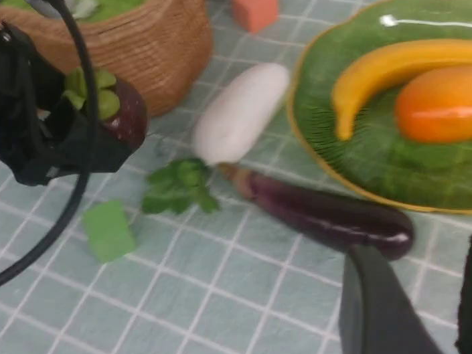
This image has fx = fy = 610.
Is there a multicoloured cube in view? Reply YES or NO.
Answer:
NO
how wide the green cube is?
Answer:
about 3.6 centimeters
Can the camera see the basket right now? Reply YES or NO.
Answer:
YES
Find the radish. Give the pixel, then the depth in cm.
Answer:
239,111, 53.9 centimeters
